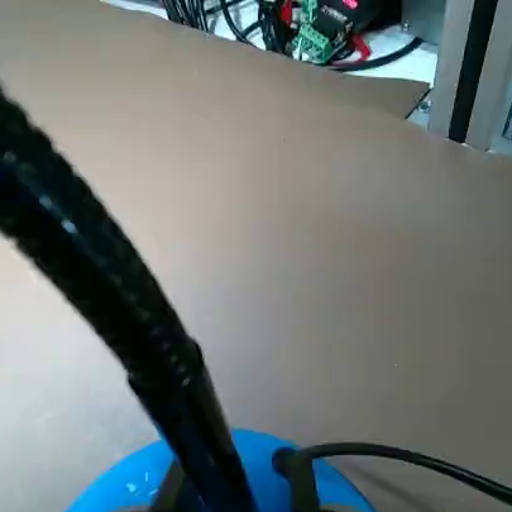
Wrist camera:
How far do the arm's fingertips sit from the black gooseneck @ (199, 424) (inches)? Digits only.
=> 3.3
